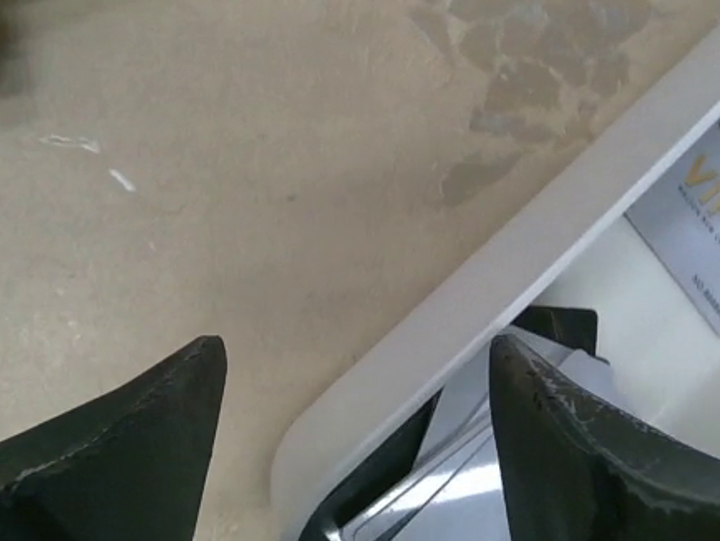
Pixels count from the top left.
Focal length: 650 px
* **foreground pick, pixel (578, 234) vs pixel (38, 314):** pixel (578, 234)
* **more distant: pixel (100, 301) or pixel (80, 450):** pixel (100, 301)
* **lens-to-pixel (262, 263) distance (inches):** 8
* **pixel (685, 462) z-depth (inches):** 3
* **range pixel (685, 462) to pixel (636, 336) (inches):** 7
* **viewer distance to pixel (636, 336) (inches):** 9
